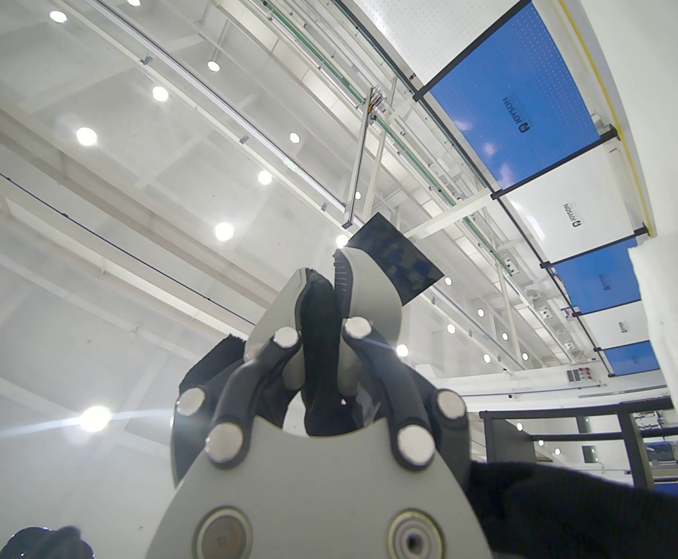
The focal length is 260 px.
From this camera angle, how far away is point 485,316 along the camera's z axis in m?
5.765

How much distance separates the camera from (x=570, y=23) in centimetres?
157.7

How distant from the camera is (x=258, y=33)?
4105 mm

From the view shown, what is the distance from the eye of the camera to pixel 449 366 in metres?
5.237

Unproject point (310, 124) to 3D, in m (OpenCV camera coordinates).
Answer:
(-0.283, -2.737, 4.604)

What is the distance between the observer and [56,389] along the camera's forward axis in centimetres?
229.8

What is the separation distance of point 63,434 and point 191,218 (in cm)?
250.5

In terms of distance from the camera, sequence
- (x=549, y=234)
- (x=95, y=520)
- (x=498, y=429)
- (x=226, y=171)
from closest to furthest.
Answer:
(x=498, y=429) < (x=95, y=520) < (x=549, y=234) < (x=226, y=171)

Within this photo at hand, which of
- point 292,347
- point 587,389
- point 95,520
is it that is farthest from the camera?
point 587,389

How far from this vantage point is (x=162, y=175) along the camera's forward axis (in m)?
3.093

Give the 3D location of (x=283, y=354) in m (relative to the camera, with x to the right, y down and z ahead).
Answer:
(-0.014, 0.026, 0.083)

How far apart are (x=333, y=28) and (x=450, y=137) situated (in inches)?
120.74

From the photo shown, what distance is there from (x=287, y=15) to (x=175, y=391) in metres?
5.894

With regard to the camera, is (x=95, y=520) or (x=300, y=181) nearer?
(x=95, y=520)

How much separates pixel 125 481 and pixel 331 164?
514.7cm

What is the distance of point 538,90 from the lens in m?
2.038

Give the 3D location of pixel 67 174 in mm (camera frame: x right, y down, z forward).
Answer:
(-2633, -1017, 2489)

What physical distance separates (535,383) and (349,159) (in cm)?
548.8

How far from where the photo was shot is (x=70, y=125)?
2.625 metres

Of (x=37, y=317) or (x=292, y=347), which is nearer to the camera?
(x=292, y=347)

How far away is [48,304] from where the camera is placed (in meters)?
2.449

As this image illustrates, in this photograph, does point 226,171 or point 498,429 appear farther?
point 226,171

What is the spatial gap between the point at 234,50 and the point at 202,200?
2954mm
